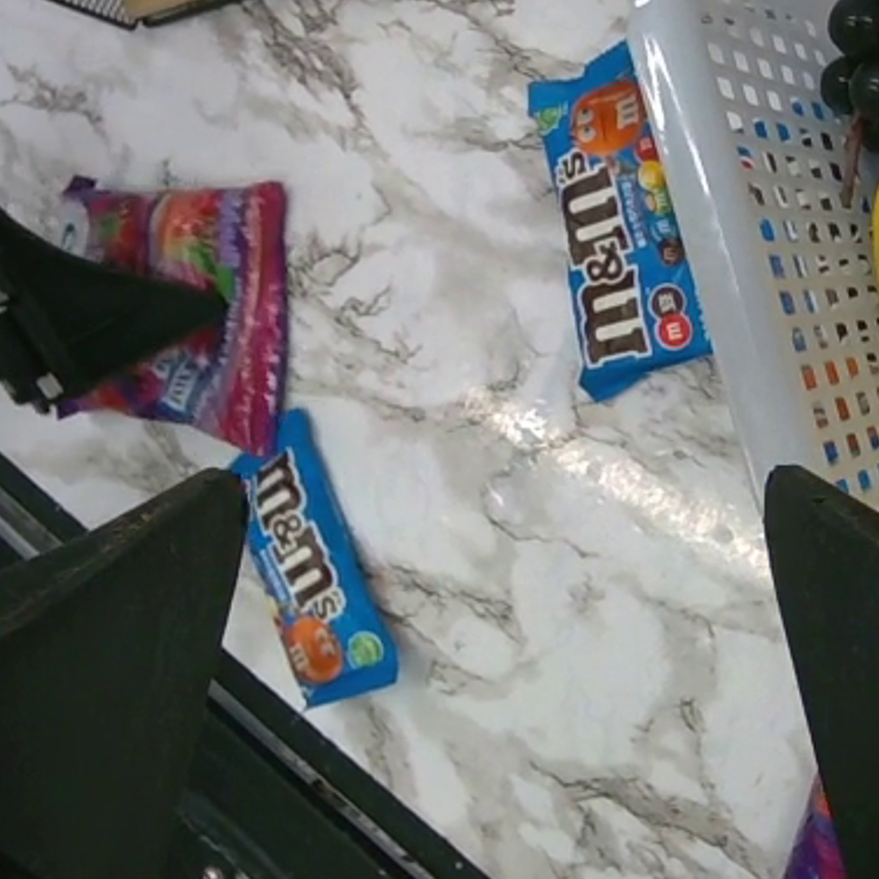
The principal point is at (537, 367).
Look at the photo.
where's the blue packet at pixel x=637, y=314 relative to the fingertips? xyz in cm, axes x right, y down, z forward
4.3, -3.9, 19.4
